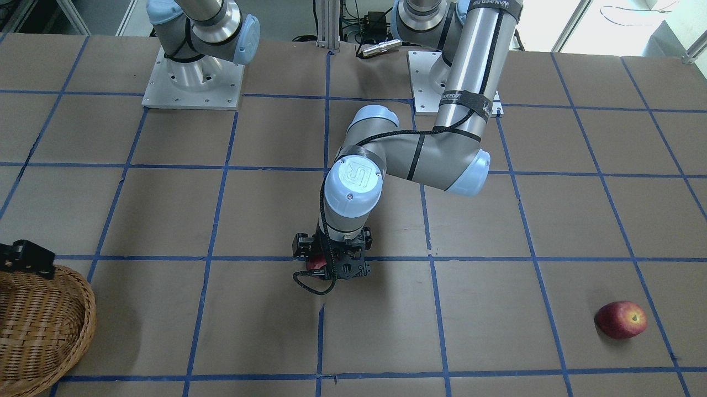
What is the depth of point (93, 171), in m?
0.936
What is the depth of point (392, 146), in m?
0.572
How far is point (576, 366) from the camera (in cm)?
76.6
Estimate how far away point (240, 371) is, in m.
0.733
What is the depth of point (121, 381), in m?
0.714
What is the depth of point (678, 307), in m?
0.834
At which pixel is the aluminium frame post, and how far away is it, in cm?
(328, 10), 108.5 cm
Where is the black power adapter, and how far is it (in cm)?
(375, 22), 222.3 cm
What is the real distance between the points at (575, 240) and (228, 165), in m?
0.856
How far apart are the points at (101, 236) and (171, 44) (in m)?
0.486
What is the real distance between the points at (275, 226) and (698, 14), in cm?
281.7
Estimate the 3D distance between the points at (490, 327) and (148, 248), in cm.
74.8
